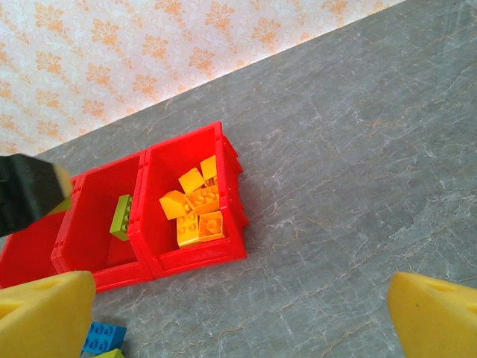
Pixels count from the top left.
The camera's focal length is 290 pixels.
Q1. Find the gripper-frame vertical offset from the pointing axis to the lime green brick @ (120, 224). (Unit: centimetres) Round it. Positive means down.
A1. 18

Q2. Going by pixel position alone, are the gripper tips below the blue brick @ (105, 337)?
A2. no

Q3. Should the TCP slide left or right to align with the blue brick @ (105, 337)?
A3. left

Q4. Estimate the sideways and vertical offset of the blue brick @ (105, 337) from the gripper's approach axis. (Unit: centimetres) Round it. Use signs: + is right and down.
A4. [-16, 25]

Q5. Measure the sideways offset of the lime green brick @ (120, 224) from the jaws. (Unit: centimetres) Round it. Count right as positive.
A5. -18

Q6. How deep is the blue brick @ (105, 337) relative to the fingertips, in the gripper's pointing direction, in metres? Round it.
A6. 0.16

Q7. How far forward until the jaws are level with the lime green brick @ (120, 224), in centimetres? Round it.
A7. 28

